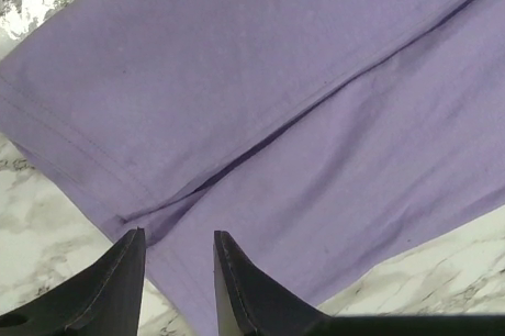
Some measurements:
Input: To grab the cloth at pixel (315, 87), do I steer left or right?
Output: right
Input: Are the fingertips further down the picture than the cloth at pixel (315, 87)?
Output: yes
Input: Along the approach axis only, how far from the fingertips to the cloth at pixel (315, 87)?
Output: 9 cm
